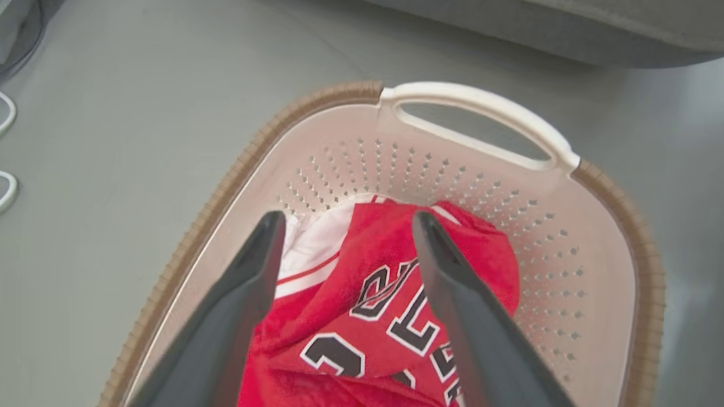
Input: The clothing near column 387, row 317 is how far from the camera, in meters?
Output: Seen from the camera, the clothing near column 387, row 317 lies at a depth of 0.219 m.
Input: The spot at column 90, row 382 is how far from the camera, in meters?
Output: Seen from the camera, the spot at column 90, row 382 lies at a depth of 0.330 m.
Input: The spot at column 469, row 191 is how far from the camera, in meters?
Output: Seen from the camera, the spot at column 469, row 191 lies at a depth of 0.254 m.
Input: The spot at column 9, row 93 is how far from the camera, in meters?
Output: Seen from the camera, the spot at column 9, row 93 lies at a depth of 0.438 m.
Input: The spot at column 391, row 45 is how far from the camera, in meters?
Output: Seen from the camera, the spot at column 391, row 45 lies at a depth of 0.404 m.
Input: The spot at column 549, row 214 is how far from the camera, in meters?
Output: Seen from the camera, the spot at column 549, row 214 lies at a depth of 0.212 m.
